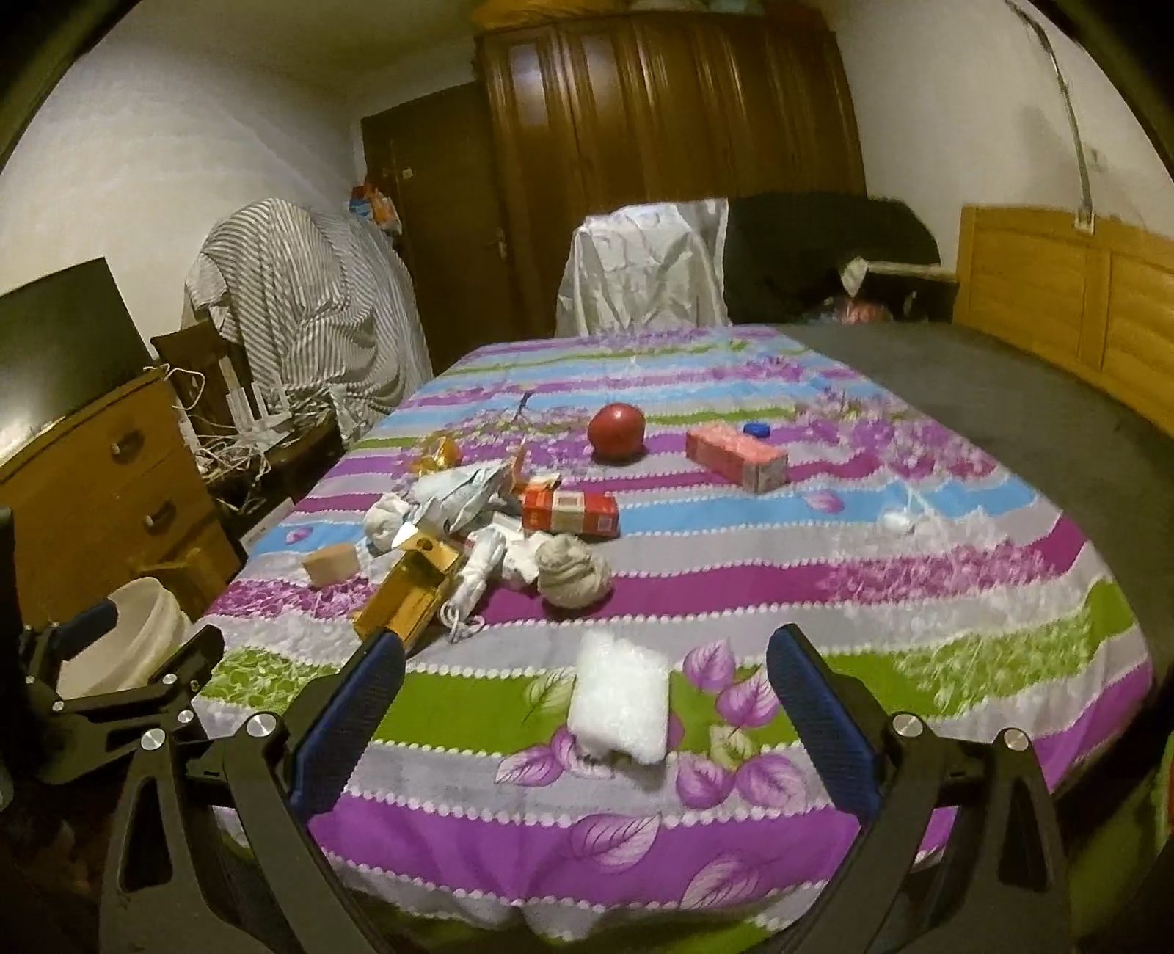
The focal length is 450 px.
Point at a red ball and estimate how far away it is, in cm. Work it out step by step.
Pixel: (616, 430)
Edge pixels: (586, 434), (645, 434)
Apparent size = 645 − 586 = 59 px
Real size ≈ 7.3 cm
Depth = focal length × real size ÷ apparent size = 450 × 7.3 ÷ 59 = 55.7 cm
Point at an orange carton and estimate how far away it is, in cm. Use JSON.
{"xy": [569, 509], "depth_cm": 40.4}
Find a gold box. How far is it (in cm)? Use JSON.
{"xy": [408, 587], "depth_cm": 32.3}
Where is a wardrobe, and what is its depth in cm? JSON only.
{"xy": [660, 147], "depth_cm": 166.3}
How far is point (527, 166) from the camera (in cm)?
173.9
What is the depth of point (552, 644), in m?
0.298
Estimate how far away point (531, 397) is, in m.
0.836
